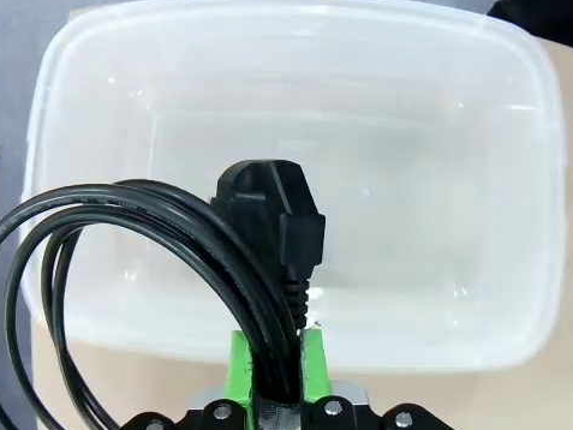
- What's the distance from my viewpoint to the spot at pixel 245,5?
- 24.6 centimetres.
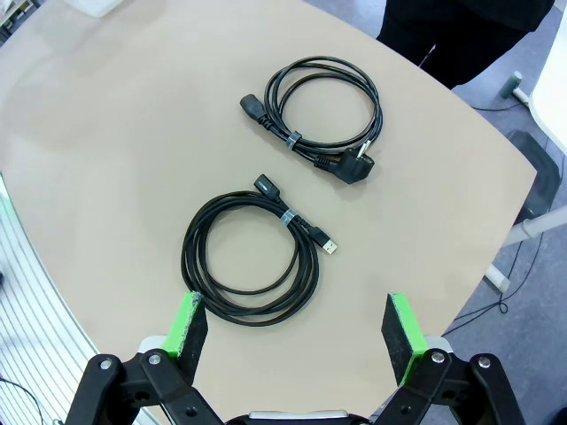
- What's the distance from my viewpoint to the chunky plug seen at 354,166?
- 34.7 centimetres.
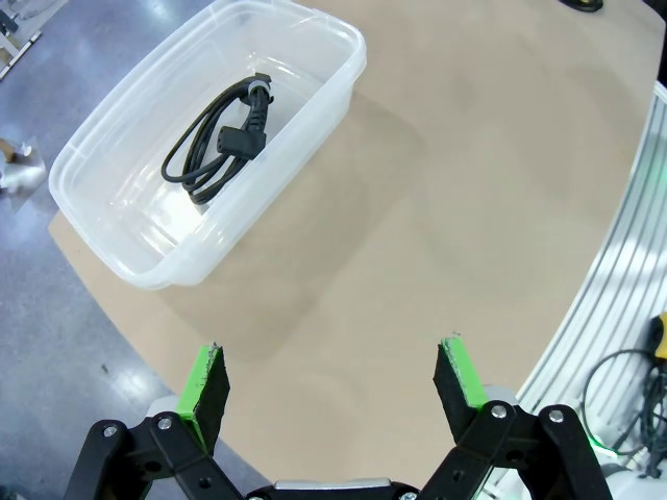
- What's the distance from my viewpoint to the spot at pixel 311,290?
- 39.2 centimetres.
